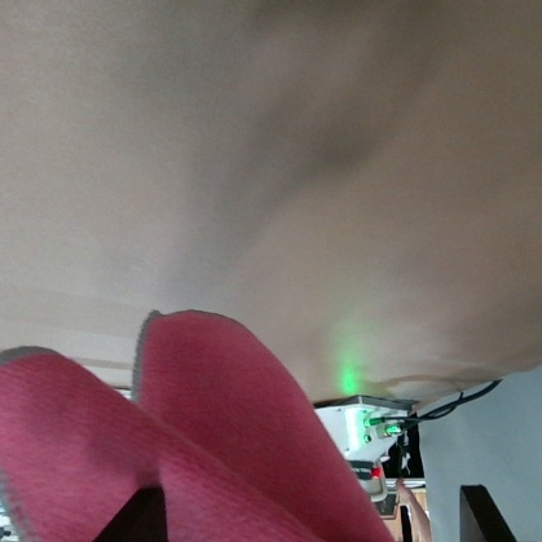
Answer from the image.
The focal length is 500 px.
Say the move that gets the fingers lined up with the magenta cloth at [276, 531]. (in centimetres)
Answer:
1.2 cm to the left, then 1.2 cm down
